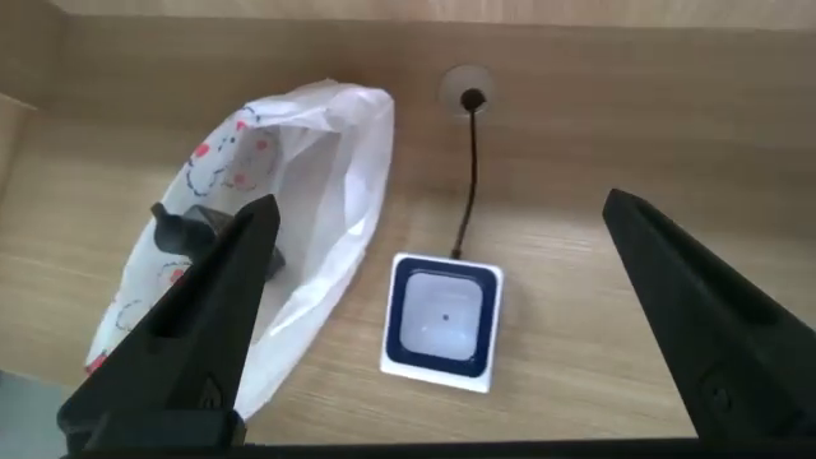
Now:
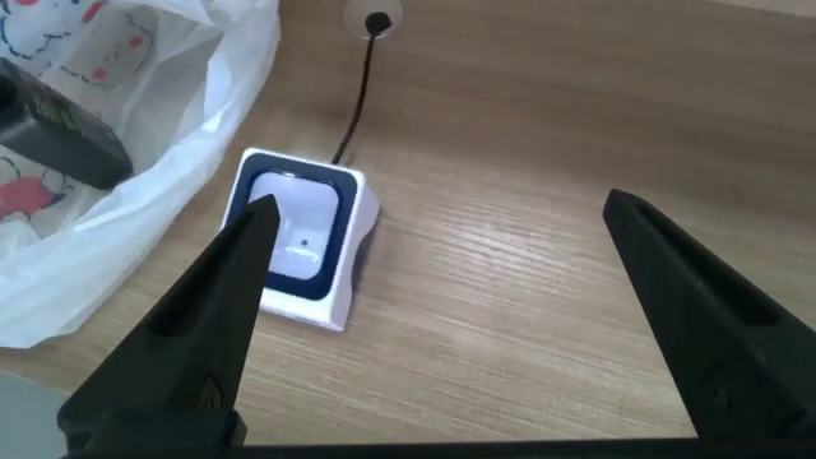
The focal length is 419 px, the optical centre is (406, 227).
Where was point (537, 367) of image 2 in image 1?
[663, 408]
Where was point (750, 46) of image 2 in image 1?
out of view
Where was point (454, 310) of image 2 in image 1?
[582, 362]
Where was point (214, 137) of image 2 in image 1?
[360, 239]
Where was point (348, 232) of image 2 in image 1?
[495, 320]
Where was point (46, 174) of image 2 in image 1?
hidden
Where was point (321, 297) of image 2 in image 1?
[479, 375]
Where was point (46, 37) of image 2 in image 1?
[214, 174]
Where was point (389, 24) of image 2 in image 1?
[484, 100]
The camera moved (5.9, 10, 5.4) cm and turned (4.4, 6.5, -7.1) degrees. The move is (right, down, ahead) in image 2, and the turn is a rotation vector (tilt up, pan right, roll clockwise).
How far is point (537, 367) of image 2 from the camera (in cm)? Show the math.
Same point in image 1: (663, 408)
Lens distortion: small
Corrected for the turn = (663, 408) rotated by (-4.4, -6.5, 7.1) degrees = (585, 463)
Shift in y = 463 − 367 = 96 px
Pixels from centre = 463 − 227 = 236 px
Depth = (focal length × move down − pixels from centre × move ahead) ÷ shift = (419 × 10 − 236 × 5.4) ÷ 96 = (4190 − 1274.4) ÷ 96 = 2915.6 ÷ 96 = 30.4 cm
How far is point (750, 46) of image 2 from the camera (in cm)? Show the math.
Same point in image 1: out of view, so can't triangulate
Depth ≈ 36.4 cm
